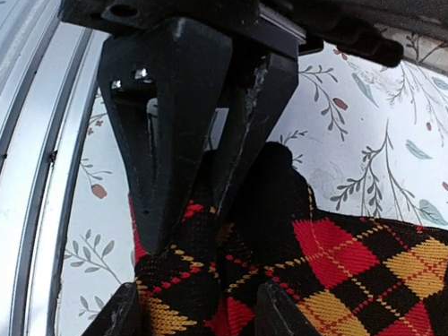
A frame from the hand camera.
The metal rail at (5, 194): how do the jaws need to move on all three axes to get there?
Left: 97mm, up: 5mm, forward: 46mm.

